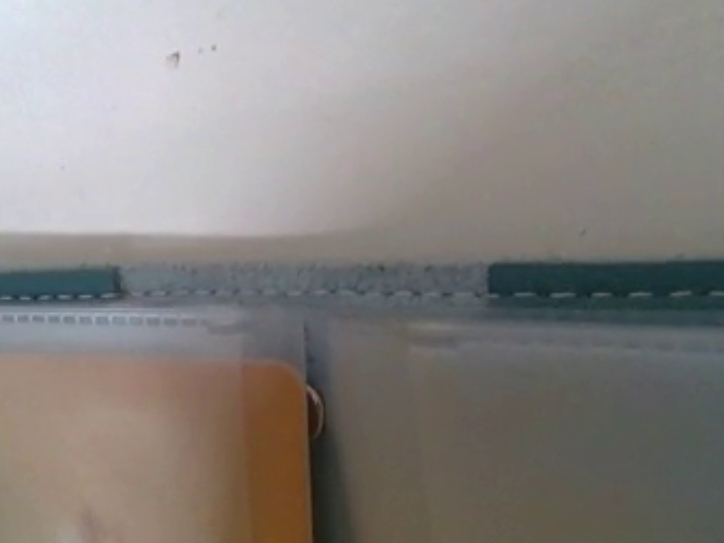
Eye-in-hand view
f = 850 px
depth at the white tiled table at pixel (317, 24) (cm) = 8.7
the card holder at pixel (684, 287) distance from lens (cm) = 7.6
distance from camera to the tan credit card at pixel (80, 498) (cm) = 8.9
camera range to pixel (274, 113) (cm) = 9.0
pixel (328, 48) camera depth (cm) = 8.7
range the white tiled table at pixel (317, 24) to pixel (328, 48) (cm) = 0.3
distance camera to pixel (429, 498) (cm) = 8.0
